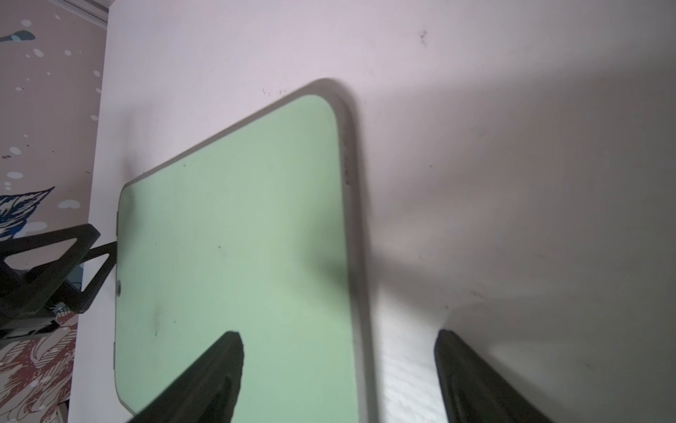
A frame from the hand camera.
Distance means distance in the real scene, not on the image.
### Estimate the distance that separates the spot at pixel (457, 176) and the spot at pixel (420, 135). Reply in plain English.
Measured point to point, the spot at pixel (457, 176) and the spot at pixel (420, 135) are 2.3 cm apart.

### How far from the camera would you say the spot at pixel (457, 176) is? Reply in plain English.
The estimated depth of the spot at pixel (457, 176) from the camera is 9.4 cm.

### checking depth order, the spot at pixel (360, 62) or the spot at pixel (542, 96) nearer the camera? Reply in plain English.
Weighing the spot at pixel (360, 62) against the spot at pixel (542, 96) for camera distance, the nearer is the spot at pixel (542, 96).

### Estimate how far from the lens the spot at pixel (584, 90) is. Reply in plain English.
The distance between the lens and the spot at pixel (584, 90) is 7.6 cm.

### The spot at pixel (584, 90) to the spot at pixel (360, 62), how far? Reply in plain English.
The actual distance between the spot at pixel (584, 90) and the spot at pixel (360, 62) is close to 8.7 cm.

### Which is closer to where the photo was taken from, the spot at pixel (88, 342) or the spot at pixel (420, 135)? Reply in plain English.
Of the spot at pixel (88, 342) and the spot at pixel (420, 135), the camera is closer to the spot at pixel (420, 135).

